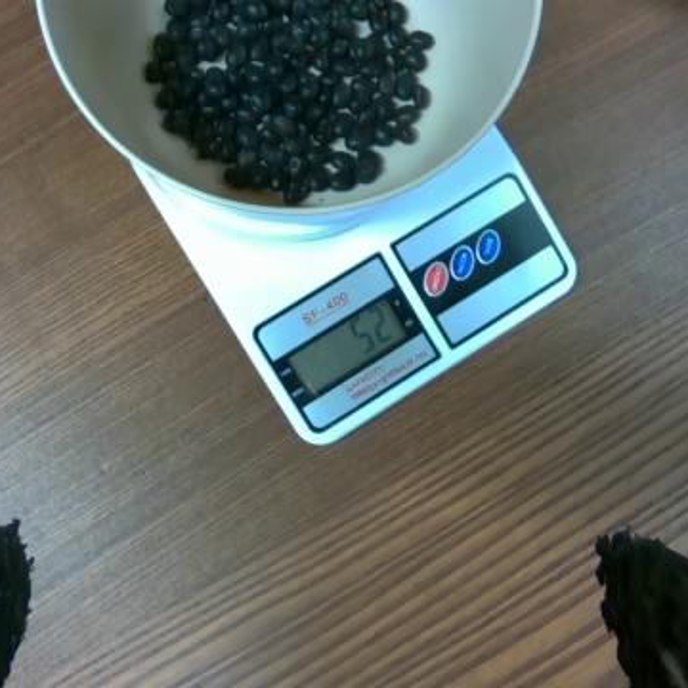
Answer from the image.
Q1. vertical distance from gripper axis to the round plain white bowl at pixel <90, 86> (tool frame) (centimetres)? No need to be exact.
A1. up 6cm

Q2. how far forward must the claw go to be level with the grey display at pixel <358, 341>
[centimetres] No need to be exact.
A2. about 18cm

Q3. What is the depth gap between the gripper fingertips and the round plain white bowl at pixel <90, 86>, along the approach direction only (centimetres)? No need to be exact.
A3. about 16cm

Q4. In this picture, the grey display at pixel <358, 341> is left of the gripper or right?
A4. right

